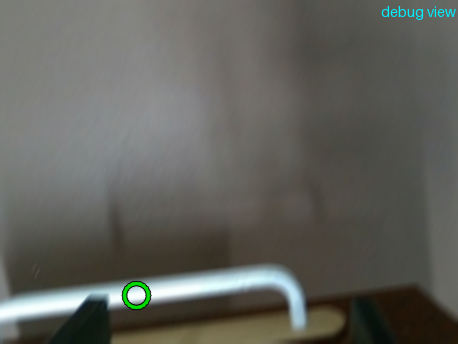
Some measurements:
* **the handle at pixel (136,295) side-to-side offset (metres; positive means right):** -0.054
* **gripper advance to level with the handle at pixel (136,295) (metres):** 0.054
